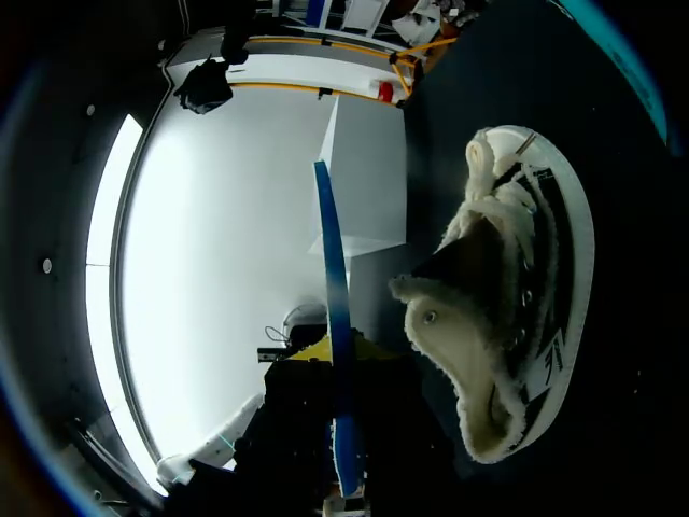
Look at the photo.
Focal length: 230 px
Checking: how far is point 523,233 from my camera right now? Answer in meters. 0.086
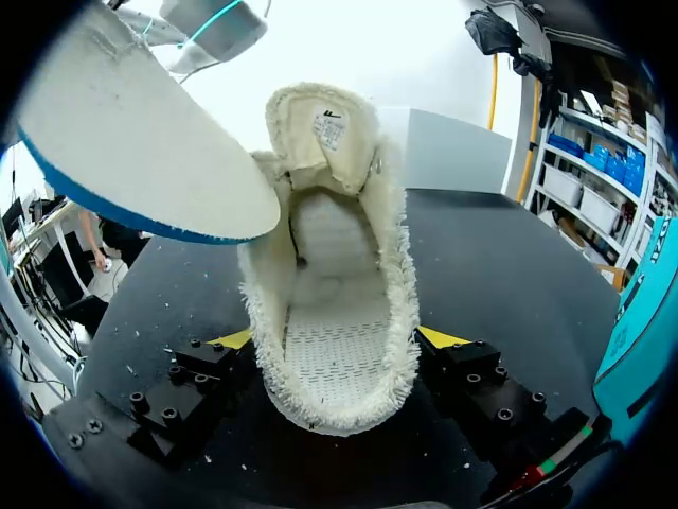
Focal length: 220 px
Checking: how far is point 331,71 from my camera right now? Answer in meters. 1.101
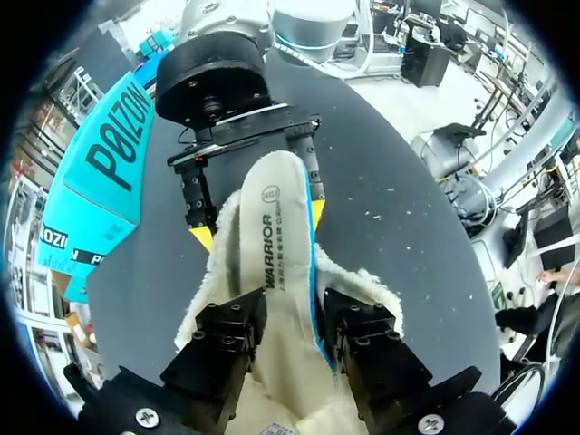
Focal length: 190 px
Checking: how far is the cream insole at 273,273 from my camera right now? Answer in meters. 0.115
